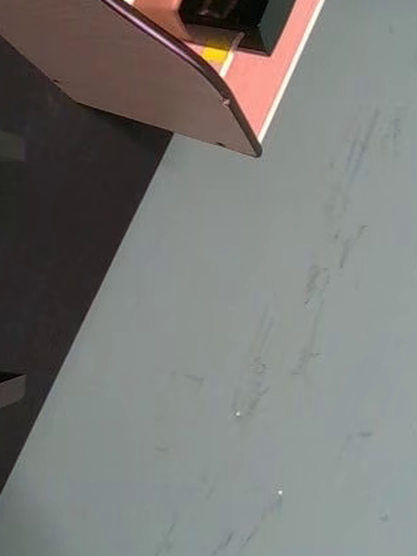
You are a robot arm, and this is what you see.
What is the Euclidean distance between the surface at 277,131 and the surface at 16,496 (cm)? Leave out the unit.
39

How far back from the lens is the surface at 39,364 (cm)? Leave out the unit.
42

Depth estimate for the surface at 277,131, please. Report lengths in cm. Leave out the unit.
46

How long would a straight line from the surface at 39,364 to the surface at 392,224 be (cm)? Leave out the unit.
30

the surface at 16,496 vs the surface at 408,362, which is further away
surface at 16,496

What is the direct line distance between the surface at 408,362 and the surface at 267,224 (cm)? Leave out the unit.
15

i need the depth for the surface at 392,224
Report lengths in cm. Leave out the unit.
42

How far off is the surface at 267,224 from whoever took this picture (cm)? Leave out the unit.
44

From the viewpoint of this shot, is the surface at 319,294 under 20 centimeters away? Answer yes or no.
No.

